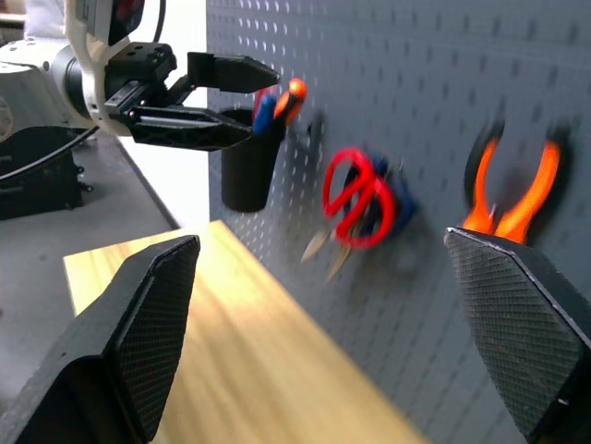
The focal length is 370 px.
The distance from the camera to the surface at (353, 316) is 44.6 cm.
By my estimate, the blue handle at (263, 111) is 38.3 cm from the camera.
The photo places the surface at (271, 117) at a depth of 38.9 cm.
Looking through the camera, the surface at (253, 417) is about 40.5 cm away.
